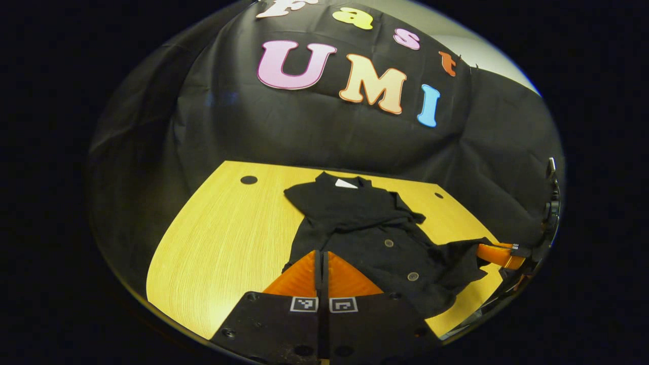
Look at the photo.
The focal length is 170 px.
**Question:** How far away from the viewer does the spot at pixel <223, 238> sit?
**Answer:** 24.2 centimetres

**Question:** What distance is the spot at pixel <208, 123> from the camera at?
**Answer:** 52.1 centimetres

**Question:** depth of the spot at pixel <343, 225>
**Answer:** 30.8 centimetres

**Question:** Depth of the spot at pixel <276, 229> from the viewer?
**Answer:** 29.8 centimetres

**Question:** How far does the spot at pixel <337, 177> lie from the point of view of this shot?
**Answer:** 59.4 centimetres

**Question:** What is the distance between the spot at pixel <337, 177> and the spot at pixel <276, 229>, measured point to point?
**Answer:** 35.5 centimetres

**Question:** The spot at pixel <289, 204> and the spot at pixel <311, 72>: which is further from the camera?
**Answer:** The spot at pixel <311, 72>

